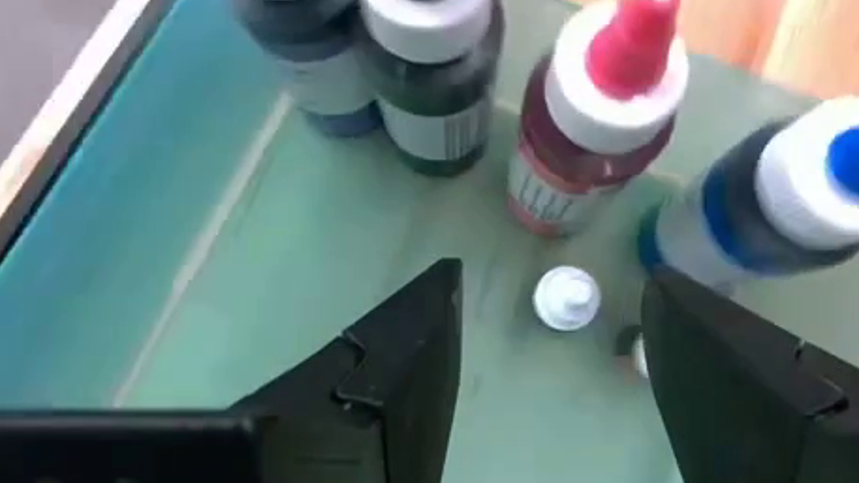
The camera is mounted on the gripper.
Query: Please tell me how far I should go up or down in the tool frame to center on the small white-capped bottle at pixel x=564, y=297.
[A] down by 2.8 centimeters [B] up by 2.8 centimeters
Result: A
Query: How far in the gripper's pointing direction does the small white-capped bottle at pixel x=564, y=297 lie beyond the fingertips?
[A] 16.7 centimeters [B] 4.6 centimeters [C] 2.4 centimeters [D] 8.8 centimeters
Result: B
